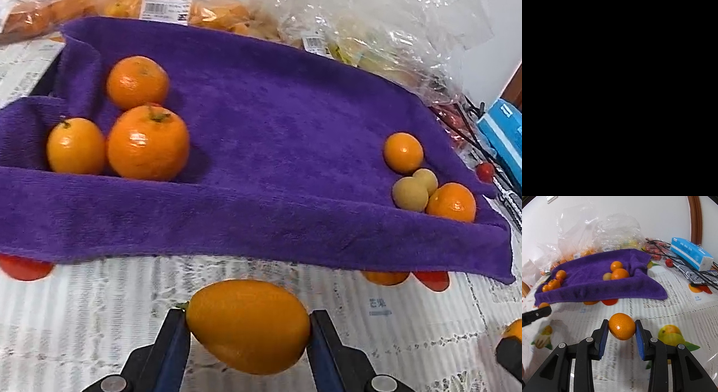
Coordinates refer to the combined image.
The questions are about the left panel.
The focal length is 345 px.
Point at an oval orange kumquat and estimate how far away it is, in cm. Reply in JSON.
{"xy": [248, 326], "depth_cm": 10.6}
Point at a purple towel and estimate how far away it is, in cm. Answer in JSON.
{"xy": [254, 134], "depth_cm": 23.8}
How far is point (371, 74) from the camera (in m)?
0.315
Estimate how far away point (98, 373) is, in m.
0.121
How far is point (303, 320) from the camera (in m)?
0.111
